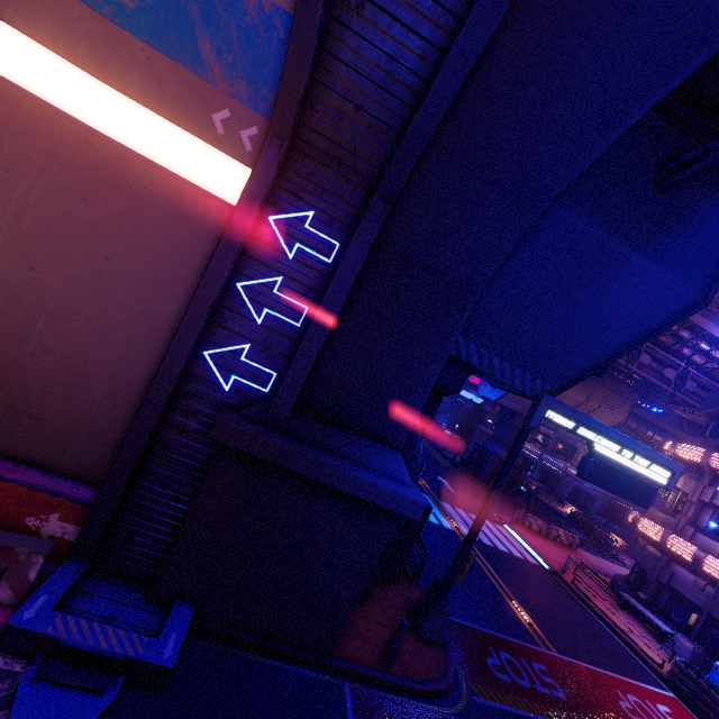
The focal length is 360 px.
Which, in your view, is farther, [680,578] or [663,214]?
[680,578]

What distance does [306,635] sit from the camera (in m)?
7.46

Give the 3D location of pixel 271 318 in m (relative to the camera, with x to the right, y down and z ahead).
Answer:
(-1.72, -0.80, 7.03)

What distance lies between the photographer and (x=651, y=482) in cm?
1052

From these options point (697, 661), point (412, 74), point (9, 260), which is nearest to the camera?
point (412, 74)

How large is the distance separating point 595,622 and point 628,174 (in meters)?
18.5

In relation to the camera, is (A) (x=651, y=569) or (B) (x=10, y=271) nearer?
(B) (x=10, y=271)

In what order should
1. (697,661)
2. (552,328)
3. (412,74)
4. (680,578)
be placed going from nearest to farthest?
(412,74), (552,328), (697,661), (680,578)

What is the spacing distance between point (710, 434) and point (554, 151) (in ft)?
77.0

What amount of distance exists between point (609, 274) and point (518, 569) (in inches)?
621

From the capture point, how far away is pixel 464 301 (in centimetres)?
771

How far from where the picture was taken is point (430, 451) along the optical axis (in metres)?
38.2

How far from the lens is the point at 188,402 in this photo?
22.7ft

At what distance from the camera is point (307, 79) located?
5.66m

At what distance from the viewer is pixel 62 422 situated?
23.2ft

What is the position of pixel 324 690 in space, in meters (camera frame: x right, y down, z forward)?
(-0.69, 6.48, 7.04)

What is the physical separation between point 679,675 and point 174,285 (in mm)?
21512

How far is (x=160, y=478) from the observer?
6988 mm

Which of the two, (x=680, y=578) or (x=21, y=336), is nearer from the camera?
(x=21, y=336)

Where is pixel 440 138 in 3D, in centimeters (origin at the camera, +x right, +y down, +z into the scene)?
(142, -385, 627)

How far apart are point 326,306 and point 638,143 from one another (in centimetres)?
753

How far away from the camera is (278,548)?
23.5 ft

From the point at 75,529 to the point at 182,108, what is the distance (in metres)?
8.05
